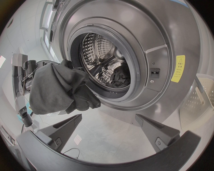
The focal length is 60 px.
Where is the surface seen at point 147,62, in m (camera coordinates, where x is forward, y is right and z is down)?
(0.093, 0.077, -0.044)

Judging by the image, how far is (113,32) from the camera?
3.35 inches

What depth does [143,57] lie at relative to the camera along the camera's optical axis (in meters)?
0.092

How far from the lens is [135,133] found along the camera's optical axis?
12.86 inches

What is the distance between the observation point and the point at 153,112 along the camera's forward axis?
0.162 metres

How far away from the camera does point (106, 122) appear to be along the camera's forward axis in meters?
0.483

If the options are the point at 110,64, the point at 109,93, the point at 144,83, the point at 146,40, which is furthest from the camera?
the point at 110,64

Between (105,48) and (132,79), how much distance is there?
0.402 m

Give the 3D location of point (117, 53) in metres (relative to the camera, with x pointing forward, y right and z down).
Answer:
(0.382, 0.071, -0.228)

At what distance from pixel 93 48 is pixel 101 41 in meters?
0.096

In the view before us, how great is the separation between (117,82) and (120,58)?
0.186 metres

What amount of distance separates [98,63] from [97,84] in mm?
275

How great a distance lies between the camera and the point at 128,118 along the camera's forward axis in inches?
12.34

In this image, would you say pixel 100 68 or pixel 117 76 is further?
pixel 100 68

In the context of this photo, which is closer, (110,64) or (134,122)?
(134,122)

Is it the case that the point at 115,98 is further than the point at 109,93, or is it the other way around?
the point at 109,93

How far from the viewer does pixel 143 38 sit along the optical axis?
0.227 ft

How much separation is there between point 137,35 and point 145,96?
151 mm

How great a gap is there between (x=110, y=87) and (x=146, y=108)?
8.93 inches

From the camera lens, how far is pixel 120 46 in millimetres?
97

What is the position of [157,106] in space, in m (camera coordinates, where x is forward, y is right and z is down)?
(0.132, 0.152, 0.063)

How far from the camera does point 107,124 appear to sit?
46.5 cm

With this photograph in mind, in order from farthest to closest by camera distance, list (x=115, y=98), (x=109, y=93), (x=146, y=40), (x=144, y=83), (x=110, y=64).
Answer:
(x=110, y=64) > (x=109, y=93) > (x=115, y=98) > (x=144, y=83) > (x=146, y=40)
